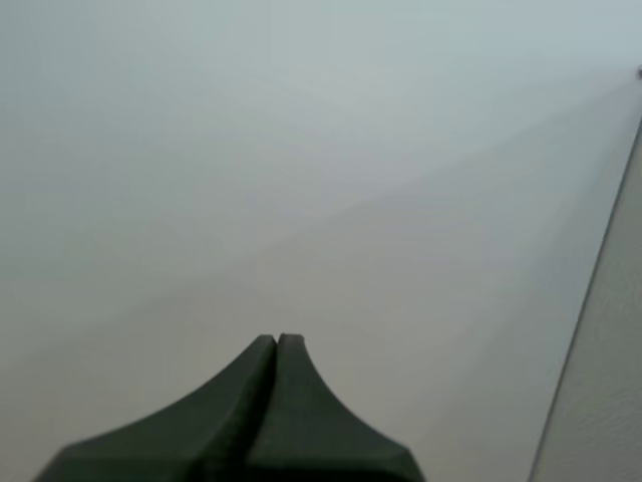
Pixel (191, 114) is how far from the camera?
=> Depth: 39.0 cm.
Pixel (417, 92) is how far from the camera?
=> Depth: 41.8 cm.
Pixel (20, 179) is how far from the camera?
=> Depth: 38.0 cm.
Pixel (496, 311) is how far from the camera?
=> Depth: 47.0 cm.
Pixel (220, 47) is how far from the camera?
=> Depth: 38.4 cm.
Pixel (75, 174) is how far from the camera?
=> Depth: 38.6 cm.
